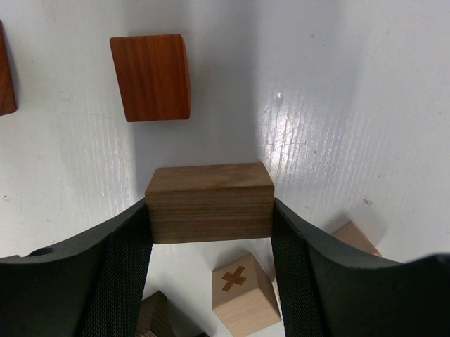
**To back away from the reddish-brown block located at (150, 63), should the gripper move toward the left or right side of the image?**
Right

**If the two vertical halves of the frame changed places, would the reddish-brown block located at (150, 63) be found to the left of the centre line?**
No

